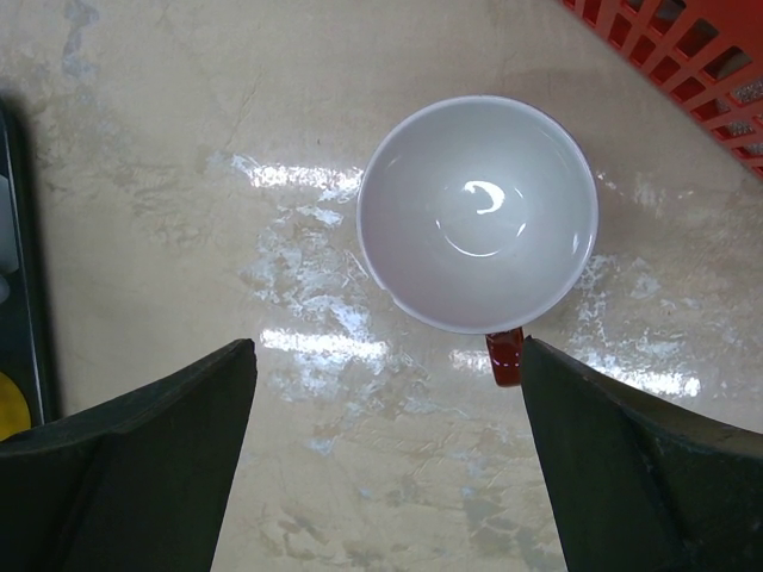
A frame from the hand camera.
Question: From where the camera stands, is the handle or the white bowl closer?
Answer: The handle.

Question: gripper aperture needed for the white bowl?
Answer: ~0.111 meters.

Question: How far is it from the white bowl at column 478, row 207 over to the handle at column 504, row 346?
Answer: ~0.101 meters.

